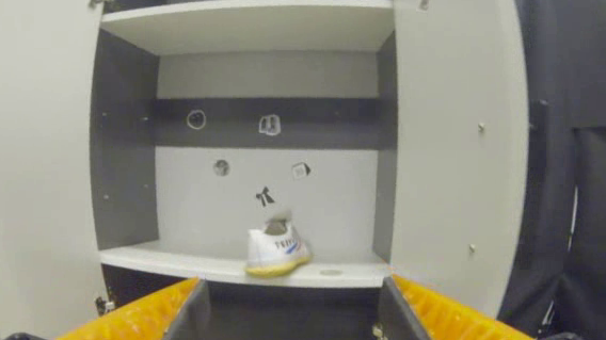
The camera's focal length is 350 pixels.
<question>what is distance of pixel 205,109 to the camera
Measure in meters. Use a full sentence.</question>
<answer>The image puts pixel 205,109 at a depth of 0.725 metres.</answer>
<question>distance pixel 189,209 and pixel 373,196
Measure in meters. Use a full sentence.</question>
<answer>A straight line from pixel 189,209 to pixel 373,196 would be 0.413 metres long.</answer>
<question>Is pixel 189,209 further away from the camera than pixel 180,37?</question>
<answer>Yes</answer>
<question>Less than 0.5 metres between the lens and pixel 484,284?</question>
<answer>Yes</answer>
<question>Pixel 373,196 or pixel 536,3: which one is nearer the camera? Use a full sentence.</question>
<answer>For pixel 373,196 versus pixel 536,3, closer to the camera is pixel 373,196.</answer>
<question>Report the depth value at pixel 439,164. Measure in meters. Use a full sentence.</question>
<answer>As far as I can tell, pixel 439,164 is 0.300 metres from the camera.</answer>
